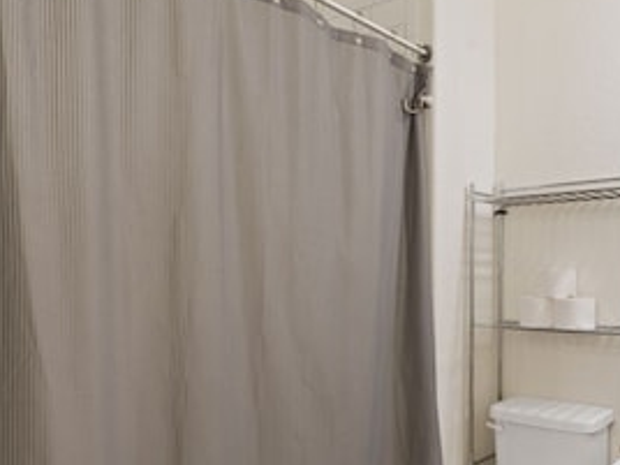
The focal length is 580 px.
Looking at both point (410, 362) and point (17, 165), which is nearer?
point (17, 165)

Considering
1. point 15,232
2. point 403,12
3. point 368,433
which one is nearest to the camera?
point 15,232

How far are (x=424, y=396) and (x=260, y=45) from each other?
1141 millimetres

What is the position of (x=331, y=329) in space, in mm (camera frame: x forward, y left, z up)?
(1688, -79, -281)

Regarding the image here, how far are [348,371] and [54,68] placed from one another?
1.01 m

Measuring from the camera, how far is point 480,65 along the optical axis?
6.90 feet

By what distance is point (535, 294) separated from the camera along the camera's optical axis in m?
1.92

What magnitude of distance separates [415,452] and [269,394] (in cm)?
62

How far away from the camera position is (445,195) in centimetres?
195

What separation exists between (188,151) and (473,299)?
1.09m

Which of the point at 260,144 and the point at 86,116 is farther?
the point at 260,144

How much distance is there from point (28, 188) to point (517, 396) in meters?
1.60

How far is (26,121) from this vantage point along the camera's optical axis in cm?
122

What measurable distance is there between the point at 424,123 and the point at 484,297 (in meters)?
0.67

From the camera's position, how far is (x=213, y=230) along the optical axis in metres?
1.46

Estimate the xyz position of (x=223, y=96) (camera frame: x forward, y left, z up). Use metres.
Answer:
(1.52, 0.18, 0.32)

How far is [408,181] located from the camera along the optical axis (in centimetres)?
194

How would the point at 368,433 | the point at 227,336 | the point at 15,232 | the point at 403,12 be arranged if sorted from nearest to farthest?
the point at 15,232
the point at 227,336
the point at 368,433
the point at 403,12

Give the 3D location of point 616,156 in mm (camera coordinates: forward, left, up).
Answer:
(1758, -1013, 258)

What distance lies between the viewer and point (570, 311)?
68.5 inches

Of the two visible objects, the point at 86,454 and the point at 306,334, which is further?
the point at 306,334

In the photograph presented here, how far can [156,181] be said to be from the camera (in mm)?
1396

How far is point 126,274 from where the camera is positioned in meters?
1.33
